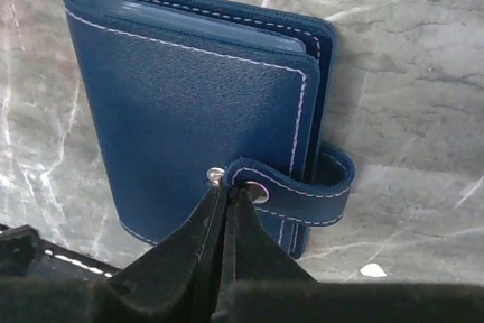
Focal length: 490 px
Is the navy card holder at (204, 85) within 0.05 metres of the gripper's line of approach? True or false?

True

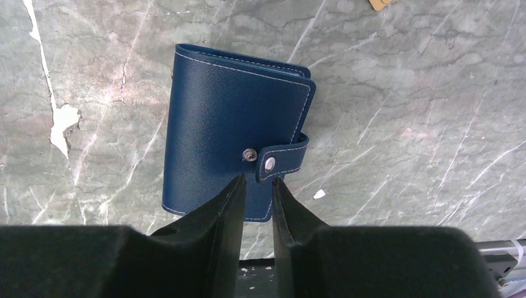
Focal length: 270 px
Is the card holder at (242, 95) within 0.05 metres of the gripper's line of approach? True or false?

True

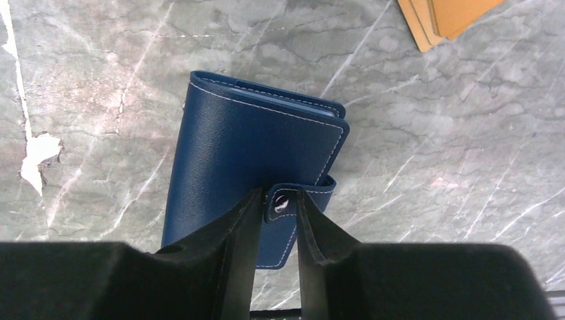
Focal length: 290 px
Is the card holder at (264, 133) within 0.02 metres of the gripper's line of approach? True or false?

False

